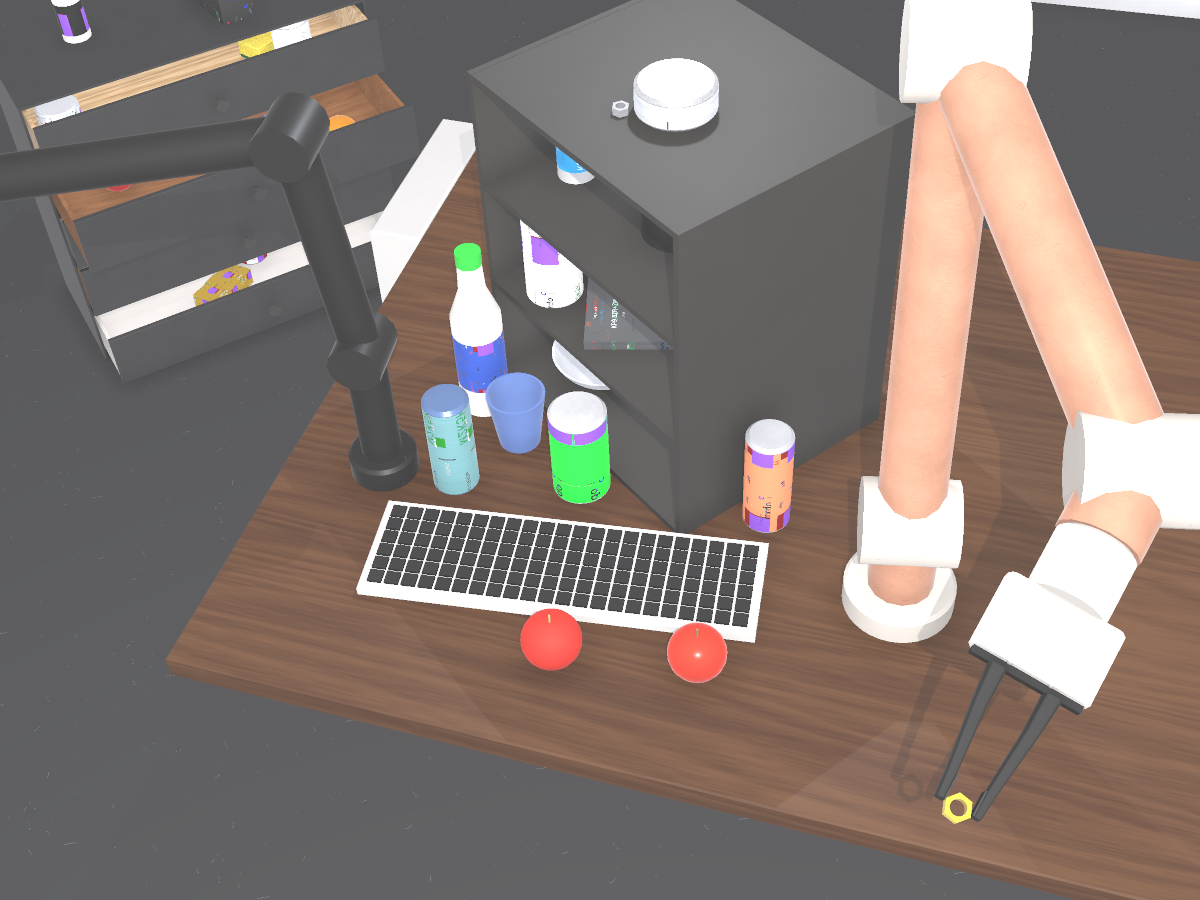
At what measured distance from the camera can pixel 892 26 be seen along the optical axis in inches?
166.86

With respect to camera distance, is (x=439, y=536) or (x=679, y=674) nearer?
(x=679, y=674)

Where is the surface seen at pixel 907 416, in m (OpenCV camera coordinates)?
(0.291, -0.032, 1.512)

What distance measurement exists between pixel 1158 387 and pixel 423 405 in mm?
879

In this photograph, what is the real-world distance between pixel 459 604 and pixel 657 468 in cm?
29.0

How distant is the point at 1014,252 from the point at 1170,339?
2.607 ft

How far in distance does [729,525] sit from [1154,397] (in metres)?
0.637

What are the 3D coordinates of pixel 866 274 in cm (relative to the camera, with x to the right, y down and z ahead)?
(28.4, -18.7, 170.7)

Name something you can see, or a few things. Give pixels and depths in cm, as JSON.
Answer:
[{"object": "can", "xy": [450, 438], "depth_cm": 177.1}, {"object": "nut", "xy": [966, 805], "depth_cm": 117.0}]

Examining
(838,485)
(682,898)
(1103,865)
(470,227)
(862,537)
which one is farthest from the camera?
(682,898)

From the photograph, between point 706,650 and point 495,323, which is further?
point 495,323

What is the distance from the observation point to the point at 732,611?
66.64 inches

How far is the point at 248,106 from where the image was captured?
123.60 inches

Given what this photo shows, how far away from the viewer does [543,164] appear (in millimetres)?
1796

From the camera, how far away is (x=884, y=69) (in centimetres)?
409.9

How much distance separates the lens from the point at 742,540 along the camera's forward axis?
1760mm

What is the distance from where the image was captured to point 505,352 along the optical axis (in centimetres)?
189.5

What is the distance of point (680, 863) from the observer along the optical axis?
255.8 centimetres
